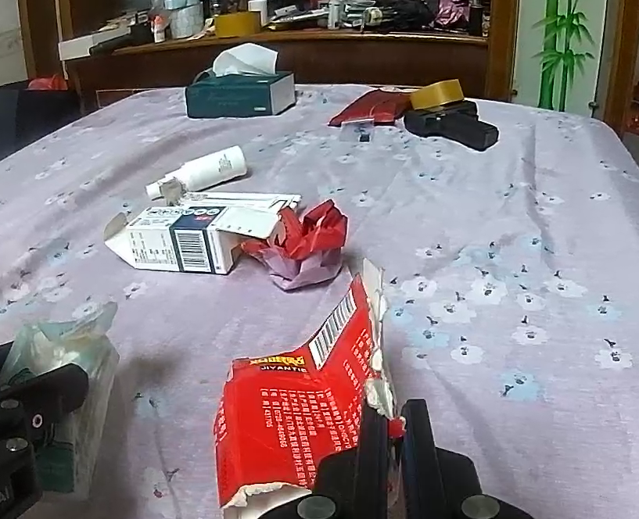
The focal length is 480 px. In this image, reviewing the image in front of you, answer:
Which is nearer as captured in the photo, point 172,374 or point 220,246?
point 172,374

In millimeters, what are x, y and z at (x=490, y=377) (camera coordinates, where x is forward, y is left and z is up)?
(221, -83, -58)

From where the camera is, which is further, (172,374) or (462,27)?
(462,27)

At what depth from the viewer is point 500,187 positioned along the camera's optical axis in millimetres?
418

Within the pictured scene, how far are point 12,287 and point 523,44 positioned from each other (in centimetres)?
104.3

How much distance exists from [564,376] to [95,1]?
1.604 meters

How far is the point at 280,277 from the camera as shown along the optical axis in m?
0.299

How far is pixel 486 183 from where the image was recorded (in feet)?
1.403

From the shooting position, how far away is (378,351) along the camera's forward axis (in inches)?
5.78

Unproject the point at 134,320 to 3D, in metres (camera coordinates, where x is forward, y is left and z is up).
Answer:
(0.285, 0.117, -0.036)

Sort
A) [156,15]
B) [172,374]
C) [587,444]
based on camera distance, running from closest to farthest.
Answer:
[587,444]
[172,374]
[156,15]

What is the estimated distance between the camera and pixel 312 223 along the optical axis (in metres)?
0.287

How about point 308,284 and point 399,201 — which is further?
point 399,201

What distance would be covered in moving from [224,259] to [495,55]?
78.6 cm

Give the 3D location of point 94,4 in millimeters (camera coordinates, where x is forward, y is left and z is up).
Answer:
(1248, 736, 805)

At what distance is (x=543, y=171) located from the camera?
1.489 ft

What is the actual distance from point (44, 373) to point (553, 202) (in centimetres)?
40.1

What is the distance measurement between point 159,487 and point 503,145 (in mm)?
496

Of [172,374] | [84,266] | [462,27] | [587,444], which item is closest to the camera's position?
[587,444]

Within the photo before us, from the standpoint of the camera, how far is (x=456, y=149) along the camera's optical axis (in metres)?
0.512

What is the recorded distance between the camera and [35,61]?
1.354 m

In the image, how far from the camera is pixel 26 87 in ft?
4.058

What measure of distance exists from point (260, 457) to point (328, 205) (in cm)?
18.0
